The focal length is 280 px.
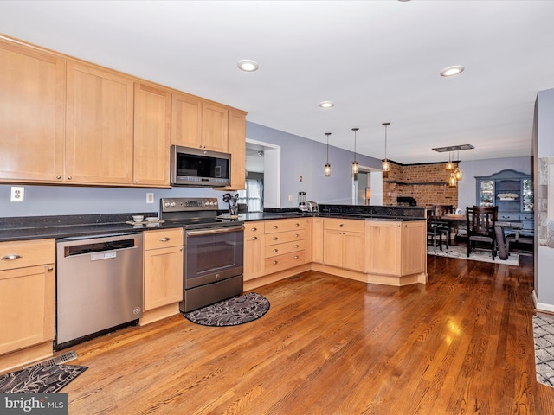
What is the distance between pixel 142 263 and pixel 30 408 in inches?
44.5

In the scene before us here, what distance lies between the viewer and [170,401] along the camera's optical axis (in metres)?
1.61

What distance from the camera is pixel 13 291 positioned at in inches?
72.7

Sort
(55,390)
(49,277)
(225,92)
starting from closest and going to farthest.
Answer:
(55,390)
(49,277)
(225,92)

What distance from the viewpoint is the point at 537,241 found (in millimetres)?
3031

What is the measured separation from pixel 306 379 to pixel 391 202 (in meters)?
7.58

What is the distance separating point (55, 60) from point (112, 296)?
1.99 meters

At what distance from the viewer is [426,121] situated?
4.18m

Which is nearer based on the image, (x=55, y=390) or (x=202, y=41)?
(x=55, y=390)

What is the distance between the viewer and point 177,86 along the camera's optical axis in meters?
2.92

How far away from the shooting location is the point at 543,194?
9.70 ft

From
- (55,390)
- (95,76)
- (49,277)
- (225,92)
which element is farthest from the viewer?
(225,92)

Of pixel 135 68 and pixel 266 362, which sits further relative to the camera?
pixel 135 68

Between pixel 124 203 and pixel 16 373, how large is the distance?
5.17ft

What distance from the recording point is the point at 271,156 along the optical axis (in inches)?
187

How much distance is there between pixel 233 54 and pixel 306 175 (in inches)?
125

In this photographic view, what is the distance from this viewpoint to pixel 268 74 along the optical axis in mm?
2646

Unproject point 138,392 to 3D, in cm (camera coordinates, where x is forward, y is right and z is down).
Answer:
(167, -84, 113)

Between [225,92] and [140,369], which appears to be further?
[225,92]

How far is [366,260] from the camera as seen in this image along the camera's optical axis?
384 centimetres

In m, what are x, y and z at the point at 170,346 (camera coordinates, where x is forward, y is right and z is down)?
(2.20, -0.85, 1.11)

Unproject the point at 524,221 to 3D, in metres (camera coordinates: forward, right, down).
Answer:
(7.45, 6.67, 0.39)

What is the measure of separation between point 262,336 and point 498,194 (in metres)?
8.59
